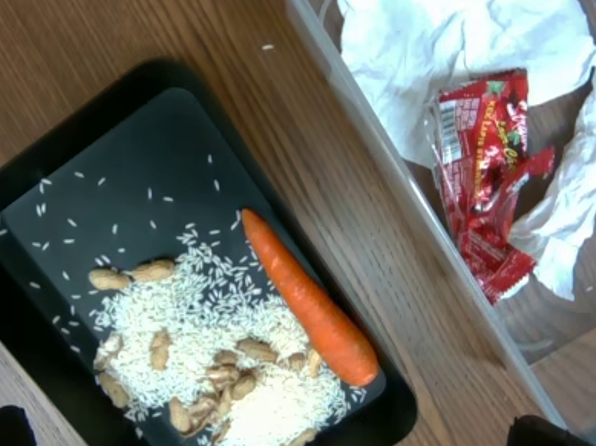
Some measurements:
Should a rope on the shiny red wrapper at (487, 166) be pulled rightwards to centre it in the frame? Answer: no
Which direction, right or left, should a viewer glance to move from the shiny red wrapper at (487, 166) over to the orange carrot at (308, 296) in this picture? Answer: left
If the items were listed from top to bottom as they appear in the image, would the shiny red wrapper at (487, 166) come after the orange carrot at (308, 296)? Answer: no
